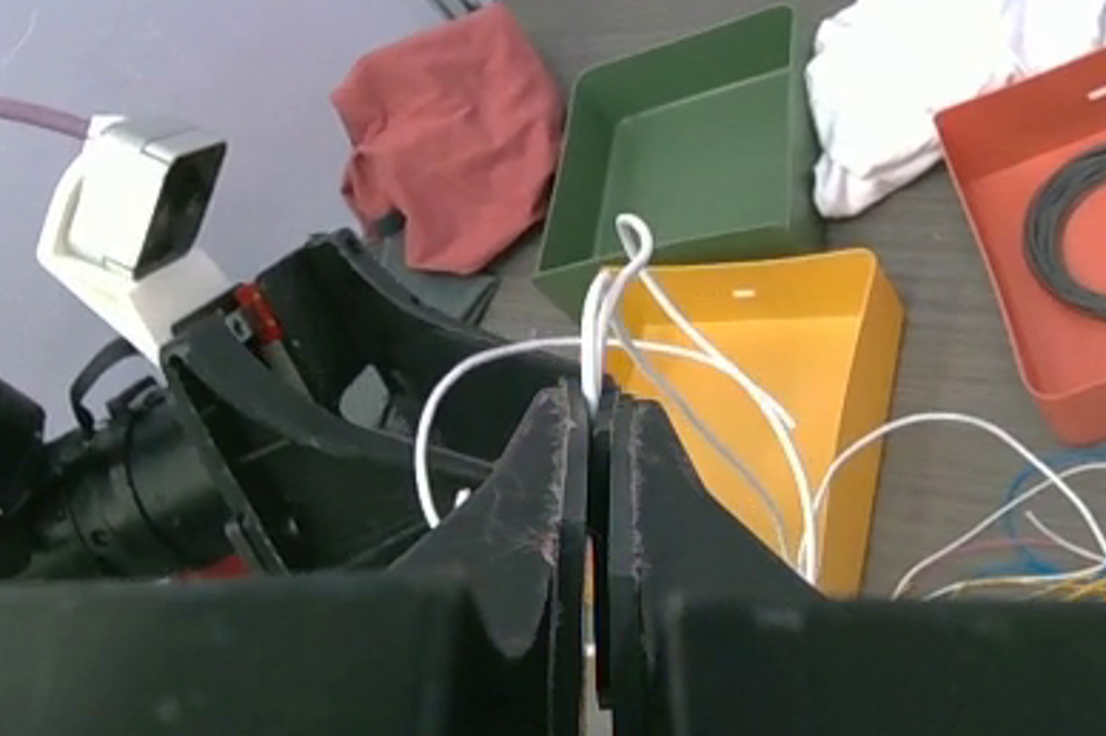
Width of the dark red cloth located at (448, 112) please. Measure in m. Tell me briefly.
0.181 metres

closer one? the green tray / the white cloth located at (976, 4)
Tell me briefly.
The white cloth is closest.

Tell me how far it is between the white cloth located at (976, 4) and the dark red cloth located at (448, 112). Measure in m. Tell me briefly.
The distance is about 0.393 metres.

